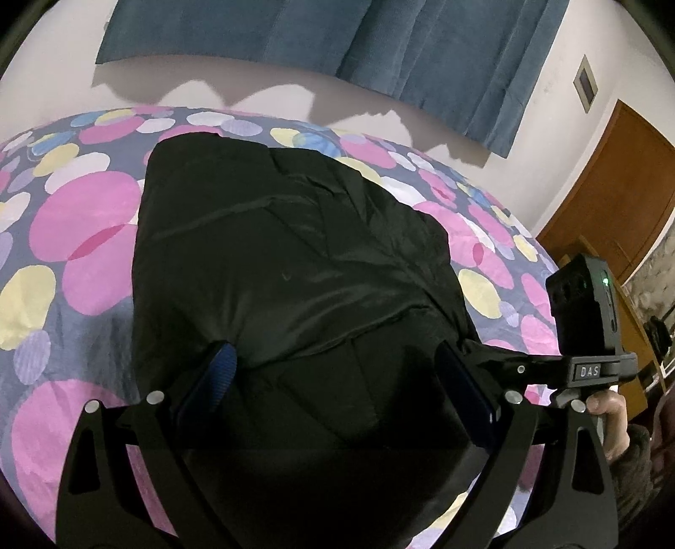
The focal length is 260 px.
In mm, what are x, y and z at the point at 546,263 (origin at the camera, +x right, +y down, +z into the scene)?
(604, -34, 578)

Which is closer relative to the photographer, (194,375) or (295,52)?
(194,375)

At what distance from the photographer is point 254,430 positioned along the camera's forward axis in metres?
0.089

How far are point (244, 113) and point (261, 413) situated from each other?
597 mm

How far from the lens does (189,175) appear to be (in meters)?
0.149

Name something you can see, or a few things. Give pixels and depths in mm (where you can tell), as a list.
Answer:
- blue curtain (380,42)
- brown wooden door (612,199)
- dotted sheet (85,220)
- black puffy jacket (287,254): 133 mm

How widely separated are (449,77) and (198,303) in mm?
871

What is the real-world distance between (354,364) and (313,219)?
0.279 feet

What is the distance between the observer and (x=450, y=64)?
1.783 ft

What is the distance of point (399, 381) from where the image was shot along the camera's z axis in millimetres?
114

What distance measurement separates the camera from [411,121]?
75.7 centimetres

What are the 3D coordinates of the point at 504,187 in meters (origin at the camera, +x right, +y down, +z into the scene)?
(0.920, -0.483, 1.172)

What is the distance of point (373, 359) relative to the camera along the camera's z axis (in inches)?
4.71

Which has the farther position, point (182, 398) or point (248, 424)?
point (248, 424)

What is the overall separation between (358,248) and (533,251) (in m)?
0.704

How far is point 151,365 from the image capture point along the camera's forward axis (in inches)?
3.44

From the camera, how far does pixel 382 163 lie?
532 millimetres

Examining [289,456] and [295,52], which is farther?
[295,52]
